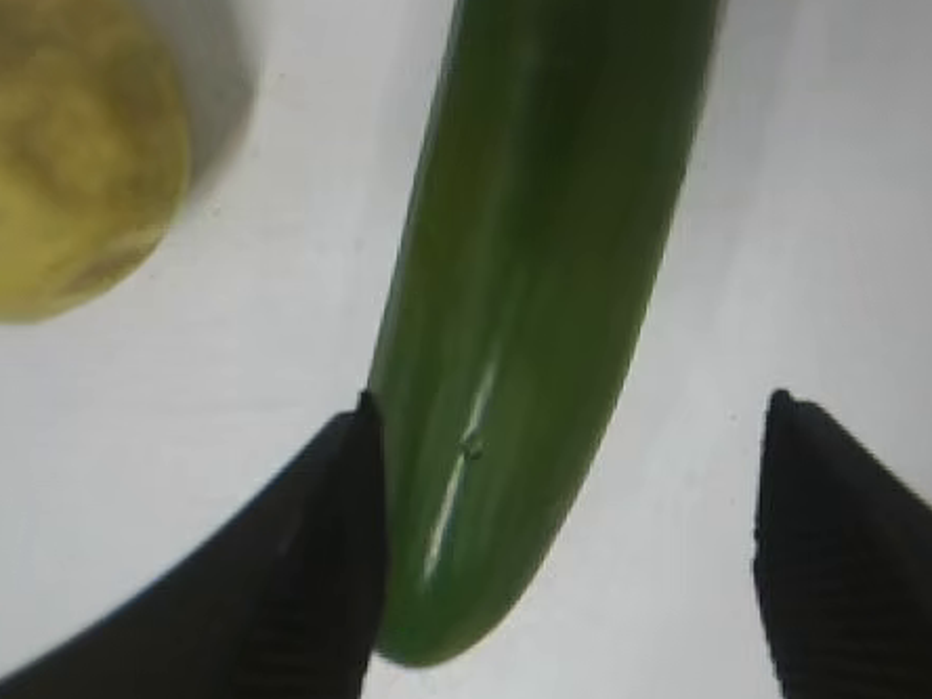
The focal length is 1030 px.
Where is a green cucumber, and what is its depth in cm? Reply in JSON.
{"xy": [569, 87], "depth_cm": 17.2}
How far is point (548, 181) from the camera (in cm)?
17.5
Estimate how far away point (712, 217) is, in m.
0.208
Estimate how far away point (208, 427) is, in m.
0.227
